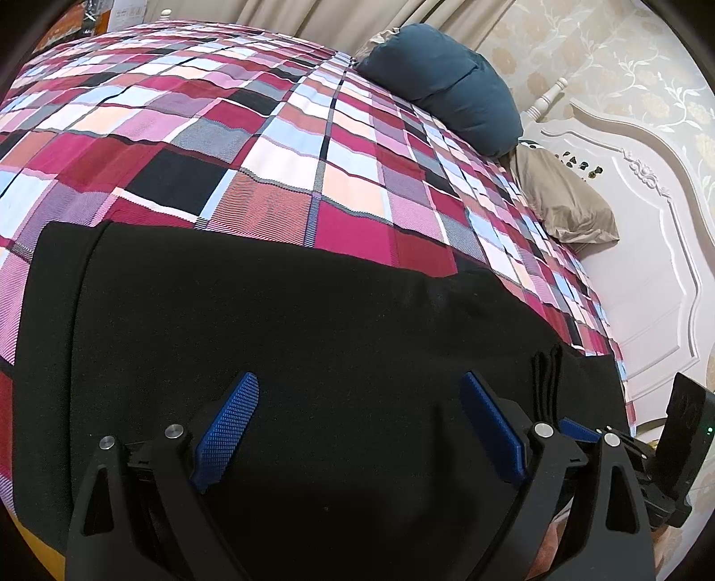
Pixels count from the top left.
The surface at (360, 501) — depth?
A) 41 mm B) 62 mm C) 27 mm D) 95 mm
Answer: D)
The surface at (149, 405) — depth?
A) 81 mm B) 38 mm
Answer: A)
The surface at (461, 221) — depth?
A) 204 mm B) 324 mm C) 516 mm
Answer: B)
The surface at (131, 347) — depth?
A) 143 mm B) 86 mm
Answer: B)
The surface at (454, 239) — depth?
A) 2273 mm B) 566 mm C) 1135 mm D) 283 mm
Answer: D)
